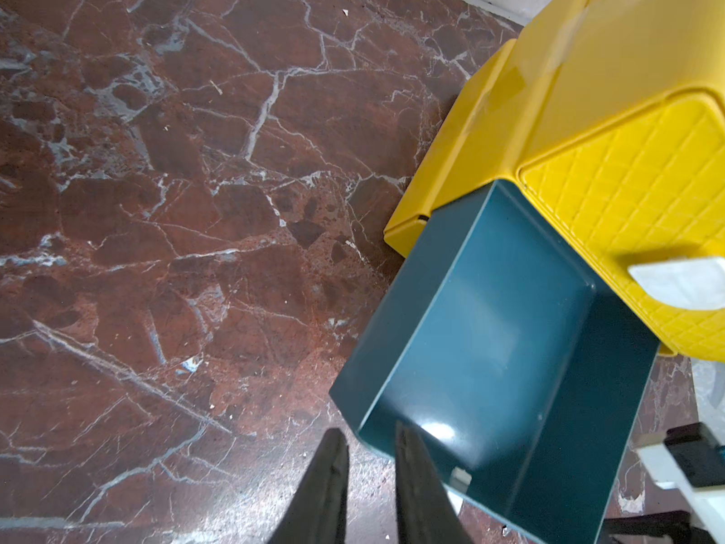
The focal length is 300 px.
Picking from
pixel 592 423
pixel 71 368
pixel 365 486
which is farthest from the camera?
pixel 365 486

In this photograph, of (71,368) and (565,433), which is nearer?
(71,368)

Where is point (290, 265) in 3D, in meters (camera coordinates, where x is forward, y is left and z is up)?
(0.258, 0.060, 0.005)

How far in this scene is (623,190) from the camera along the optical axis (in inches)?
5.04

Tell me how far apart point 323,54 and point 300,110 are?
61 millimetres

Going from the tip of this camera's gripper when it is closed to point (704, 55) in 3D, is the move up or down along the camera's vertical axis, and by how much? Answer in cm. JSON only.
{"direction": "up", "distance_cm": 11.5}

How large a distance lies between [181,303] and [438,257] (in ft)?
0.61

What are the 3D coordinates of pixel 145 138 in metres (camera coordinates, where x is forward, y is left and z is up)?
(0.226, 0.158, 0.091)

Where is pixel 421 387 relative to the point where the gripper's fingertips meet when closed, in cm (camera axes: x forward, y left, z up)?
(11.5, -3.8, -2.5)

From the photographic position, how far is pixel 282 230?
0.848 feet

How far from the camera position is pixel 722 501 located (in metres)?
0.20

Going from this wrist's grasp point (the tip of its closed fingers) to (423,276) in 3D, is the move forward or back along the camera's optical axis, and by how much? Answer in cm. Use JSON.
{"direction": "forward", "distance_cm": 7.4}

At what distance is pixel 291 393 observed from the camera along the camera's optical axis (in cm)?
24.9

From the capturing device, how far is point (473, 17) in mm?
369

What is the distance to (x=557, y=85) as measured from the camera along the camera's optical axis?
16.3 cm

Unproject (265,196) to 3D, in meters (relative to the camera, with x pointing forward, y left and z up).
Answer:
(0.256, 0.080, 0.059)

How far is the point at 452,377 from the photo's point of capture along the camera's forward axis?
220mm

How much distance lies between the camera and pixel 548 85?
17.3cm

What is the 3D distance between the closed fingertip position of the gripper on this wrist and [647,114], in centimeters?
13.9

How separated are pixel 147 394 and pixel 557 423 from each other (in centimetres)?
31.0

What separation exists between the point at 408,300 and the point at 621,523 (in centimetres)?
31.7

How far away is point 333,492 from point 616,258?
180mm

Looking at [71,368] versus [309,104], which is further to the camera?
[309,104]

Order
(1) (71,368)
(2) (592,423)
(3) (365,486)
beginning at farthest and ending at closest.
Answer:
(3) (365,486)
(2) (592,423)
(1) (71,368)

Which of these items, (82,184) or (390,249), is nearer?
(82,184)

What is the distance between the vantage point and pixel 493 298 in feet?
0.77

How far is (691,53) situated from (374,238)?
0.722ft
